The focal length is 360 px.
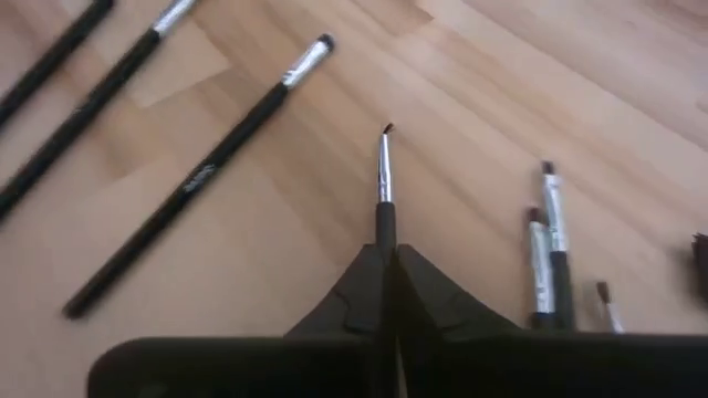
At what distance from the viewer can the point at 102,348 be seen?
0.091m

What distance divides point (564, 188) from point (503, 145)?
0.024 metres

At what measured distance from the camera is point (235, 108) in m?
0.127

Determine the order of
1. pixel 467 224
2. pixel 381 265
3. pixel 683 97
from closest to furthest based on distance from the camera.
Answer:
pixel 381 265 → pixel 467 224 → pixel 683 97

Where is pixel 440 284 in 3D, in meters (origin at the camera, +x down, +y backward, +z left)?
(0.018, -0.079, -0.020)

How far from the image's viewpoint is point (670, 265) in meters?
0.107

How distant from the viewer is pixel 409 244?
0.349ft

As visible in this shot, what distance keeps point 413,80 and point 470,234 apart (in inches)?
2.52

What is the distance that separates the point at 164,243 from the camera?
104mm

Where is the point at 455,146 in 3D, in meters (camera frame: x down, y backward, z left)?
(-0.019, -0.124, -0.036)

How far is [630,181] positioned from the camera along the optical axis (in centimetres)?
12.0

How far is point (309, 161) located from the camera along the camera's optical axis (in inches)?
4.67

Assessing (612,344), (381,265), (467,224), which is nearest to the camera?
(612,344)

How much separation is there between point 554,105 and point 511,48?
0.032 meters

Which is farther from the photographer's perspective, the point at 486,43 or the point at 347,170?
the point at 486,43

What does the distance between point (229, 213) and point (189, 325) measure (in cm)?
3.3

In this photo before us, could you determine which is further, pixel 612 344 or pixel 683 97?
pixel 683 97

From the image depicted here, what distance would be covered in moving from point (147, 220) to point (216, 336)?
4.1 cm

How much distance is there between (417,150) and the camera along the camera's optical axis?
0.122m

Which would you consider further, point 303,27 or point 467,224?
point 303,27

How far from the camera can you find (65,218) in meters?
0.106

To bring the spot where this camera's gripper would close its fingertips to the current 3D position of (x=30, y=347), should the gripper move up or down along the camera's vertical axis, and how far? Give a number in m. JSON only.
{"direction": "down", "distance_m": 0.019}

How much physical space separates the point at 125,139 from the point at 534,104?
14.6 centimetres

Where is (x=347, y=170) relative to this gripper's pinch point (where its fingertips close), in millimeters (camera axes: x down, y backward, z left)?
(-28, -9, 11)

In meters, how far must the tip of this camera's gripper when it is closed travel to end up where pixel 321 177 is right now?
0.034

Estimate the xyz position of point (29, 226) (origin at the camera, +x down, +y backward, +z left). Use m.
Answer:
(0.007, -0.105, 0.095)

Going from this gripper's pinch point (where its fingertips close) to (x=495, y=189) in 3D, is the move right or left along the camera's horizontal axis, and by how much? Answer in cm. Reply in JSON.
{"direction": "right", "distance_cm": 3.7}
